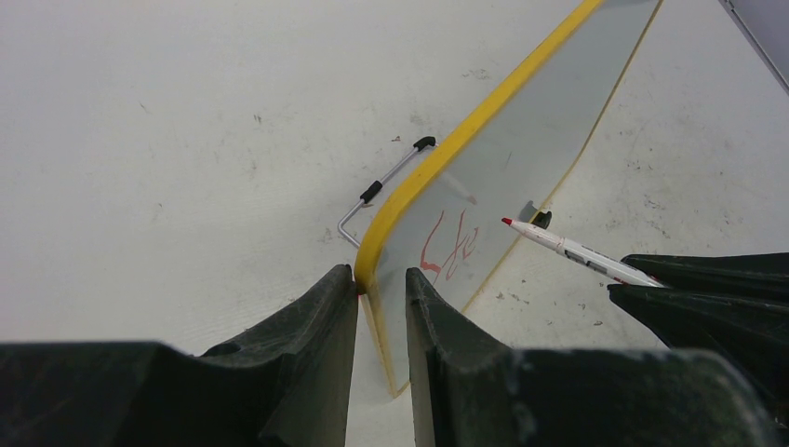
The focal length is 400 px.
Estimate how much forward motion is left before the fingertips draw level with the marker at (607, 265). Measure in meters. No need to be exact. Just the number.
0.04

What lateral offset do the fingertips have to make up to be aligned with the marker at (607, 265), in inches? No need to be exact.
right by 5

